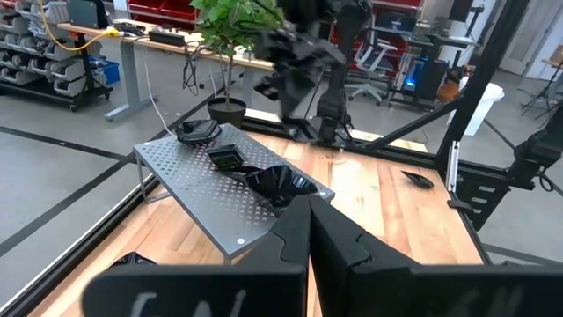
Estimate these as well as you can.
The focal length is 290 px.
> Give me the depth of the surface at (527, 260). Use mm. Just the number.
1814
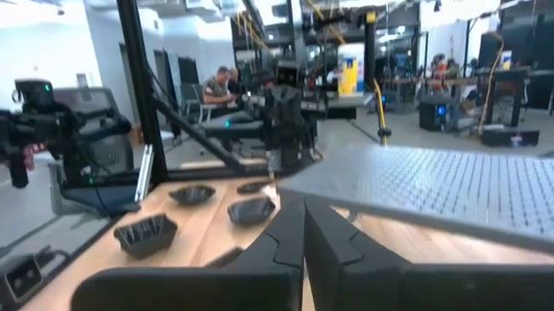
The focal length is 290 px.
> Give me the depth of the surface at (67, 80). Use mm. Just the number.
4292
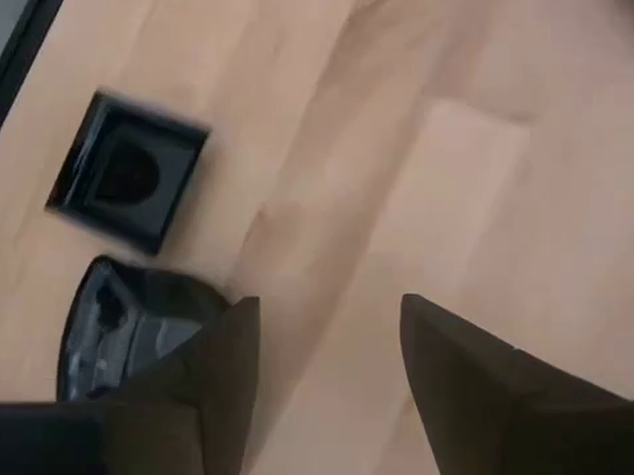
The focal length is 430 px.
> Give me the depth of the surface at (130, 271). Use mm. Just the number.
165
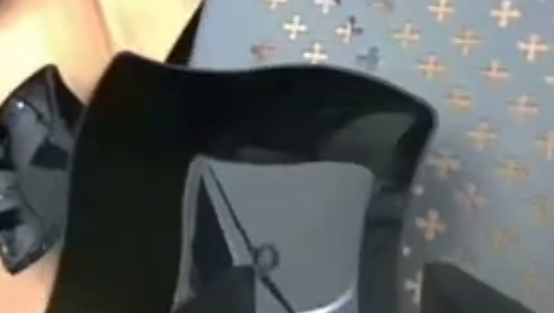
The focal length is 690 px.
> Give me the depth of the surface at (207, 11). Use mm. Just the number.
207
